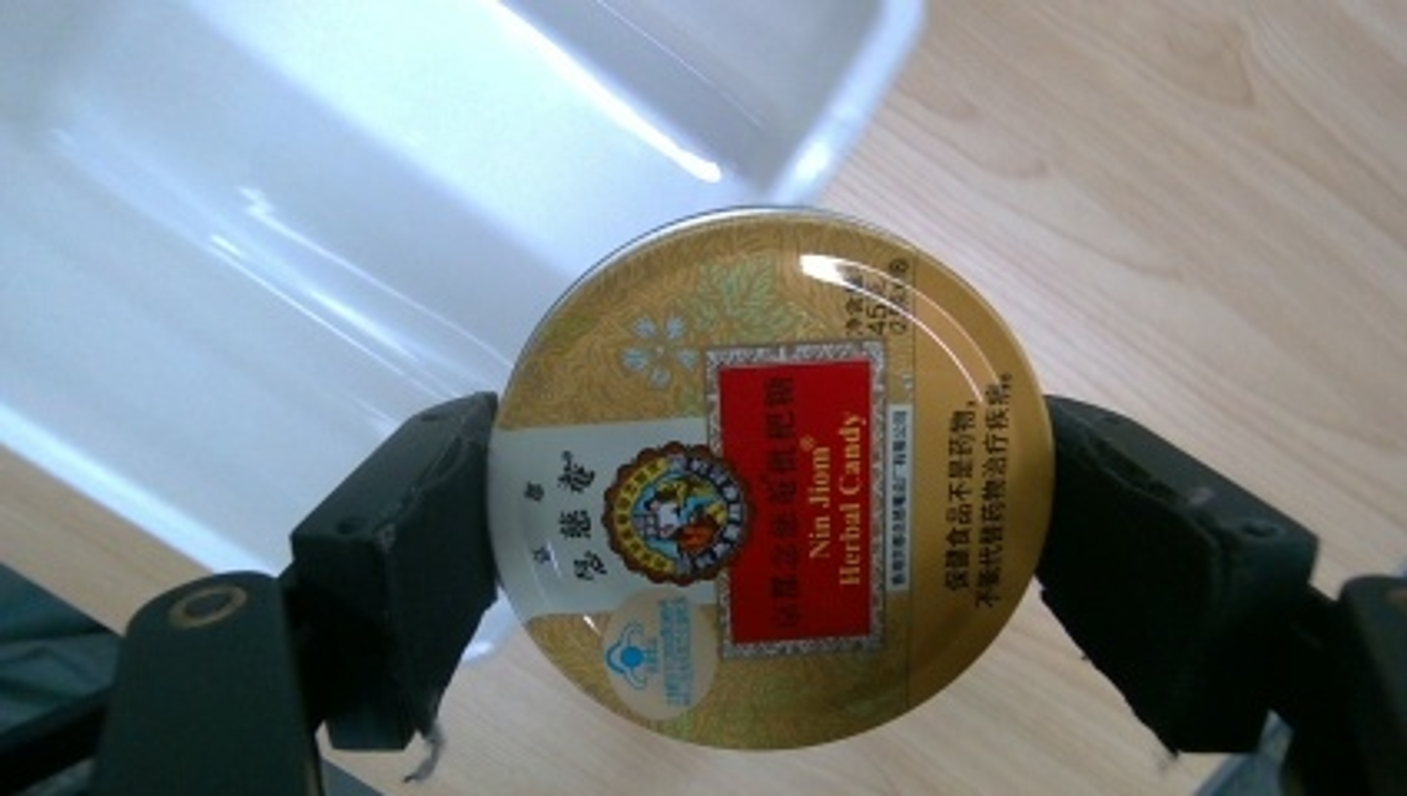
(1) Any idea how wide the round candy tin located at column 774, row 462 is?
Solution: about 6.3 cm
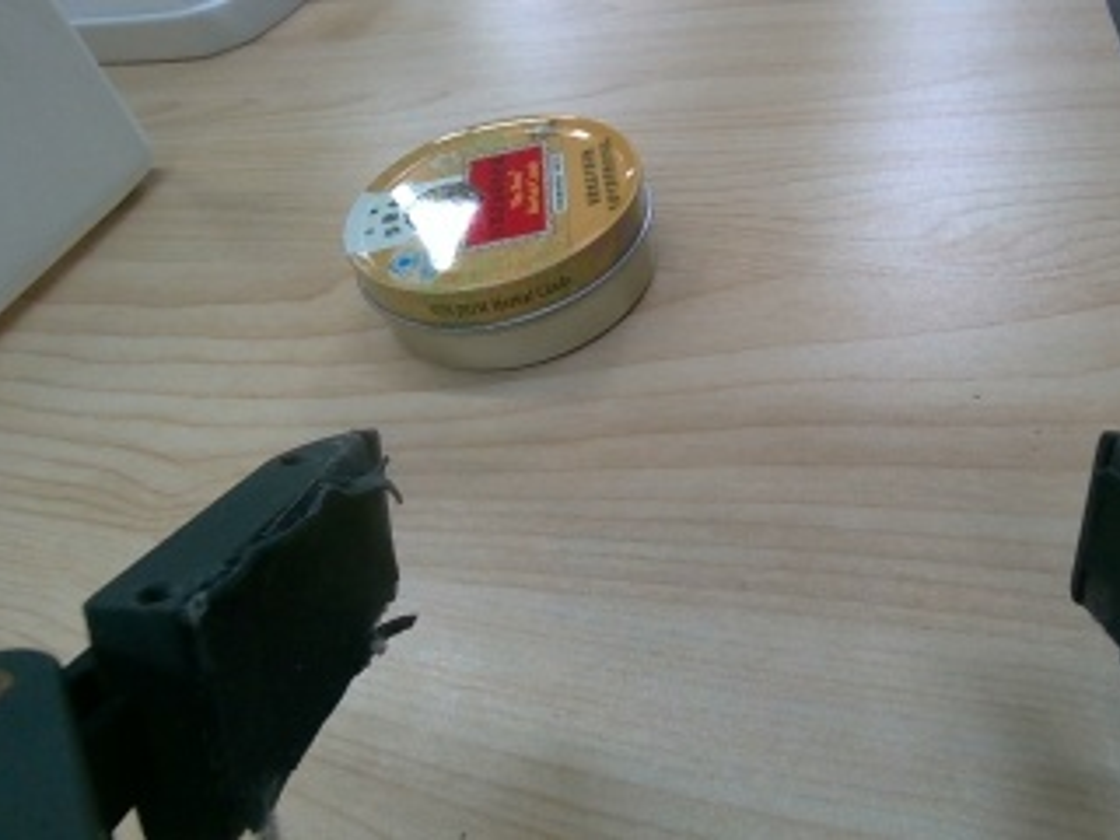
(2) Any idea how wide the round gold candy tin located at column 498, row 225 is?
Solution: about 6.5 cm
